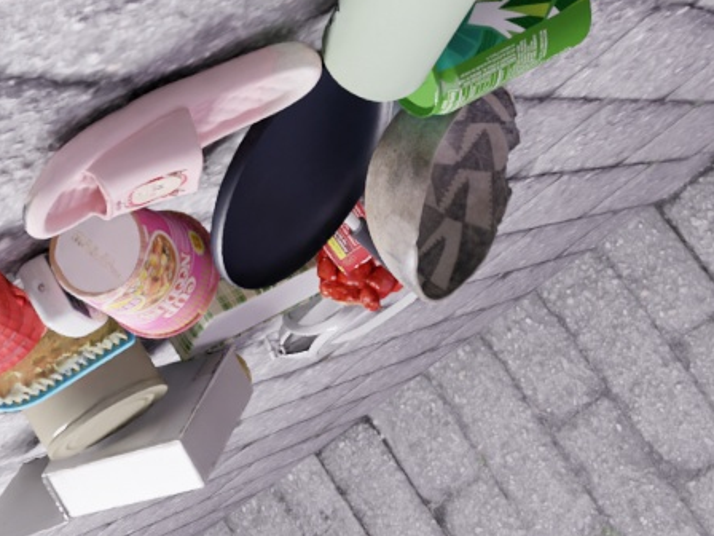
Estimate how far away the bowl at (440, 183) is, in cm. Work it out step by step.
Endpoints: (477, 99), (441, 300)
Real size ≈ 15.8 cm
Size in the image = √((477 - 441)² + (300 - 99)²) = 204 px
Focal length ≈ 1460 px
Distance from the camera = focal length · real size / size in the image = 1460 · 15.8 / 204 = 113.1 cm
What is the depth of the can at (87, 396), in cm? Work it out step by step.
Endpoints: (38, 440), (156, 368)
Real size ≈ 12.7 cm
Size in the image = √((156 - 38)² + (440 - 368)²) = 138 px
Distance from the camera = focal length · real size / size in the image = 1460 · 12.7 / 138 = 134.4 cm
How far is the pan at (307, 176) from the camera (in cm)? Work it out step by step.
Endpoints: (356, 96), (223, 276)
Real size ≈ 17.7 cm
Size in the image = √((356 - 223)² + (276 - 96)²) = 224 px
Distance from the camera = focal length · real size / size in the image = 1460 · 17.7 / 224 = 115.4 cm
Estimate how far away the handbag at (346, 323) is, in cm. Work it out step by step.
Endpoints: (280, 357), (404, 289)
Real size ≈ 15.2 cm
Size in the image = √((404 - 280)² + (357 - 289)²) = 141 px
Distance from the camera = focal length · real size / size in the image = 1460 · 15.2 / 141 = 157.4 cm
